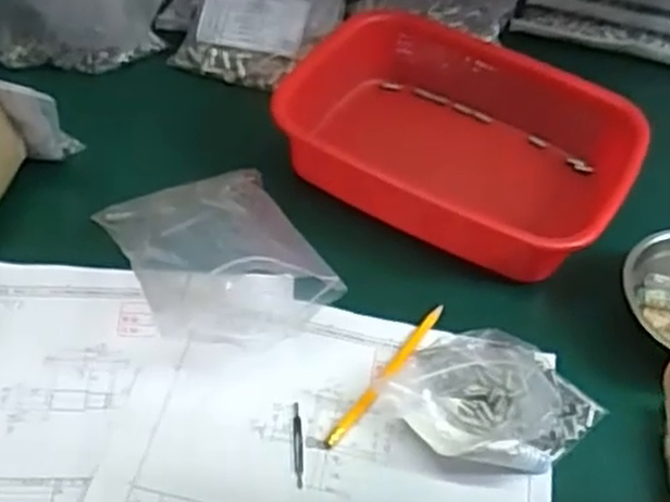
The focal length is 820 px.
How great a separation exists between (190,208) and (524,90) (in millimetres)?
316

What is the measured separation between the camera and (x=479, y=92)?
0.772 m

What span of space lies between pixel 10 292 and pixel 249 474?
0.234 metres

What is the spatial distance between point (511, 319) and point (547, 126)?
0.189 m

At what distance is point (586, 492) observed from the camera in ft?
1.846

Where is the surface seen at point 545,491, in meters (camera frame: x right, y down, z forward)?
(0.140, 0.160, 0.548)

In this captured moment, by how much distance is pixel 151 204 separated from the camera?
2.199 ft

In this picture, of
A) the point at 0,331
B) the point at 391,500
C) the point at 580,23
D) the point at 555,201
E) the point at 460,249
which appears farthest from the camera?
the point at 580,23

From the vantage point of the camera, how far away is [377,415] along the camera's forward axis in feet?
1.888

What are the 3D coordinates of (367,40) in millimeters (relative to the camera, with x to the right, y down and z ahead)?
(30, -198, 773)

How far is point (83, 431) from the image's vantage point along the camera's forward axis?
555 mm

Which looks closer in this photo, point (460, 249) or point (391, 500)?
point (391, 500)

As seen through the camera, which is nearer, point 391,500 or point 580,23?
point 391,500

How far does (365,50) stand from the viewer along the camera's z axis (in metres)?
0.778

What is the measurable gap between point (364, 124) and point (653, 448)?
39.7 cm

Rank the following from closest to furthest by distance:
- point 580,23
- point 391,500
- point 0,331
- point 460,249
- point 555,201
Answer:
point 391,500 < point 0,331 < point 460,249 < point 555,201 < point 580,23

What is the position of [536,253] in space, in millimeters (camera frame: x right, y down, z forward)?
(153, 2, 625)

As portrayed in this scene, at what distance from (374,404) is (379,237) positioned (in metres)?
0.167

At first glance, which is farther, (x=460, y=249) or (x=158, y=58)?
(x=158, y=58)

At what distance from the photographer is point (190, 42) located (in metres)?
0.782

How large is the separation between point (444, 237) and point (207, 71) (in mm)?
295

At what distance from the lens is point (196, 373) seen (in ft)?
1.924

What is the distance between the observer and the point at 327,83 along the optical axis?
27.63 inches
